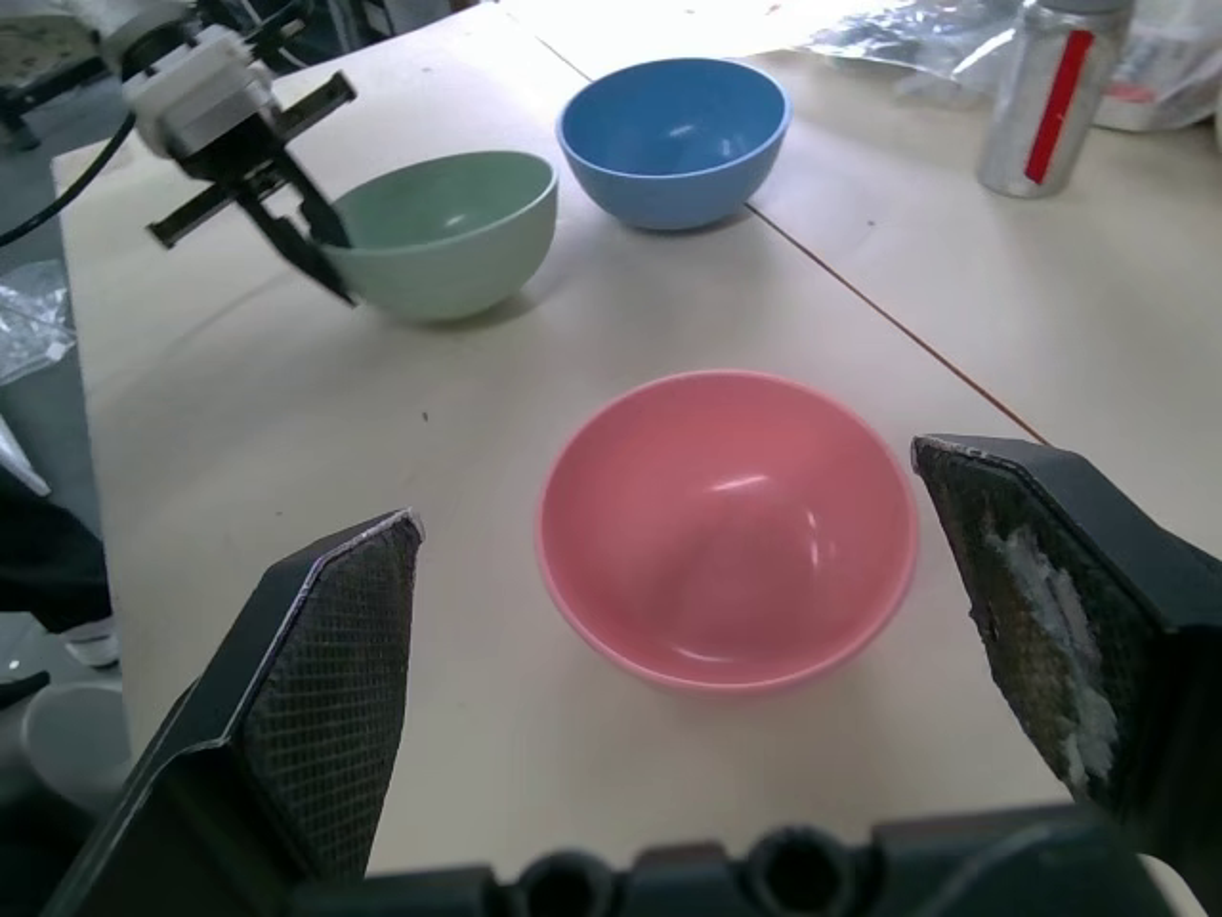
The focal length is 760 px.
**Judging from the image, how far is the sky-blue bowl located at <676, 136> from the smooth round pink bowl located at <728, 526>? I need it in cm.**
About 31.3 cm

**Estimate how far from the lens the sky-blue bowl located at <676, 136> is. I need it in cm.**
About 49.9 cm

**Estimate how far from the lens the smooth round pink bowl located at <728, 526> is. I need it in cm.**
About 29.8 cm

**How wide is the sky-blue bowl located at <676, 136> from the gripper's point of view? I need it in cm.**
About 12.6 cm

